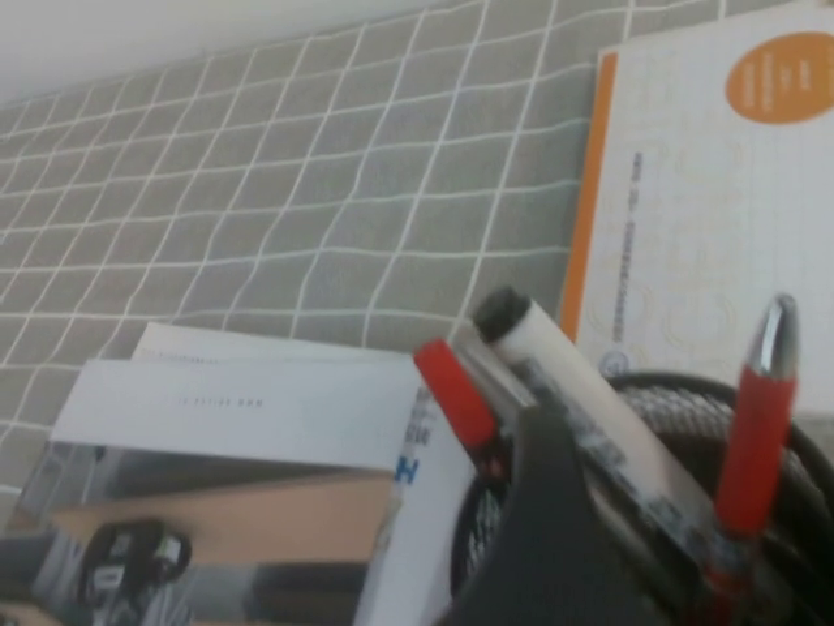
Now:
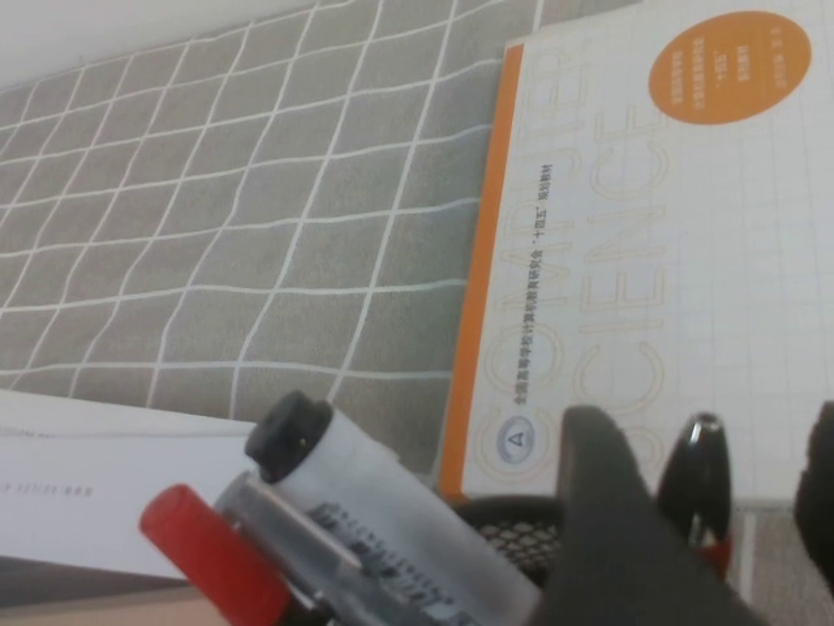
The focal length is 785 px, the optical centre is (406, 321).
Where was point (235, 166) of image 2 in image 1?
[355, 148]
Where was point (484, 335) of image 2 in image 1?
[585, 289]
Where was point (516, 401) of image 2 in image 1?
[614, 339]
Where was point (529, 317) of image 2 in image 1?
[624, 275]
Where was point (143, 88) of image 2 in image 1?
[267, 78]
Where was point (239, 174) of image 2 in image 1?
[359, 155]
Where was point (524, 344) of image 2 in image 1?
[620, 296]
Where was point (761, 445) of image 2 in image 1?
[811, 371]
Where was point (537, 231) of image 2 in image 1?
[631, 207]
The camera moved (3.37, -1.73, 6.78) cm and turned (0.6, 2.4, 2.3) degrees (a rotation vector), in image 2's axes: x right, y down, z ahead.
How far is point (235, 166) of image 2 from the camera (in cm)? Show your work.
Same point in image 1: (355, 148)
Lens distortion: small
With the camera's turn undone = (355, 148) rotated by (-0.6, -2.4, -2.3) degrees = (315, 159)
Shift in x = 315 - 235 = 80 px
Pixels from centre = 315 - 406 = -91 px
Depth = (focal length * move right - pixels from centre * move ahead) / shift = (785 * 3.37 - (-91) * 6.78) / 80 = (2645.45 - (-616.98)) / 80 = 3262.43 / 80 = 40.8 cm
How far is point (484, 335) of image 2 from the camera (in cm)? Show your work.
Same point in image 1: (585, 289)
Lens distortion: small
With the camera's turn undone = (585, 289) rotated by (-0.6, -2.4, -2.3) degrees = (549, 291)
Shift in x = 549 - 484 = 65 px
Pixels from centre = 549 - 406 = 143 px
Depth = (focal length * move right - pixels from centre * move ahead) / shift = (785 * 3.37 - 143 * 6.78) / 65 = (2645.45 - 969.54) / 65 = 1675.91 / 65 = 25.8 cm
